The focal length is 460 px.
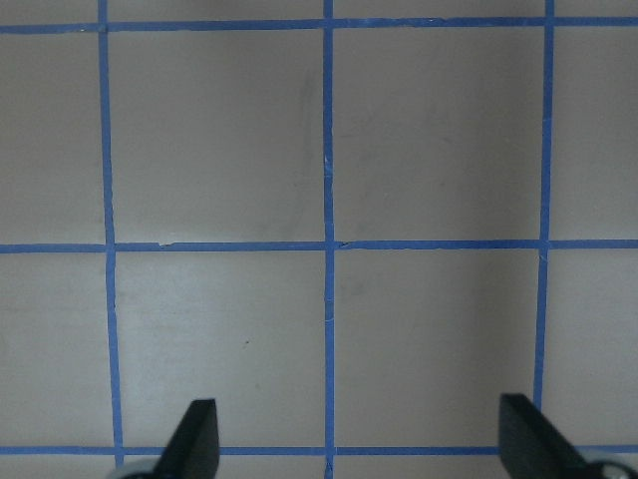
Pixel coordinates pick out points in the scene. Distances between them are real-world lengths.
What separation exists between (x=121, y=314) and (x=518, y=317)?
0.446 m

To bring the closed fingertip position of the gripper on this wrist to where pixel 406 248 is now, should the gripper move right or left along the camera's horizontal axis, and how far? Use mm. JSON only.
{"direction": "right", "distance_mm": 82}

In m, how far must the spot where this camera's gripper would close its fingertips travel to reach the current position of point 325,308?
0.359

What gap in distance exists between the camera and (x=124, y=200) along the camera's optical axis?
0.512m

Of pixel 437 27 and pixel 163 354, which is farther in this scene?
pixel 163 354

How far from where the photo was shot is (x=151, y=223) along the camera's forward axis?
20.23 inches

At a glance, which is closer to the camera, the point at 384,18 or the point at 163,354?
the point at 384,18

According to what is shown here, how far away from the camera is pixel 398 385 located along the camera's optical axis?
52.5 cm

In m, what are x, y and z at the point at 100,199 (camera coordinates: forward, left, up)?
(0.512, 0.244, 0.045)

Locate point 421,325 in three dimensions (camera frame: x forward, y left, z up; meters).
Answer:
(0.519, -0.112, -0.096)

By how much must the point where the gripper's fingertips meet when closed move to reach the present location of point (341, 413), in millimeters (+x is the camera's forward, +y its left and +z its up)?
(368, -11, -141)

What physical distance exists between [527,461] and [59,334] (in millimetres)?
537

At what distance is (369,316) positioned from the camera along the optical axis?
0.519 meters

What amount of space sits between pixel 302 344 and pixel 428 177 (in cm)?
23.2

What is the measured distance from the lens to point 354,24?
1.618 feet

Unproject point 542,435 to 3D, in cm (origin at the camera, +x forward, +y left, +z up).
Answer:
(11.8, -5.7, -5.0)

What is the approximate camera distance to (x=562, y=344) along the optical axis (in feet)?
1.700

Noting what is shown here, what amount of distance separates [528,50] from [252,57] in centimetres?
29.5

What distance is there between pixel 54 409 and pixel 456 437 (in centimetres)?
46.3

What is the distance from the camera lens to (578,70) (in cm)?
49.4

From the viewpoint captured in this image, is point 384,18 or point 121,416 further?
point 121,416

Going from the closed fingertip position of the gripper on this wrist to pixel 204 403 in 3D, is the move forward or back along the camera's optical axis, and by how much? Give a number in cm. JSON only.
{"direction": "back", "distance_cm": 2.0}

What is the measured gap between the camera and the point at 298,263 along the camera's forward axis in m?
0.515

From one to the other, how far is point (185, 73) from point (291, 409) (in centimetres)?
39.1

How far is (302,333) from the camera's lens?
52.2cm
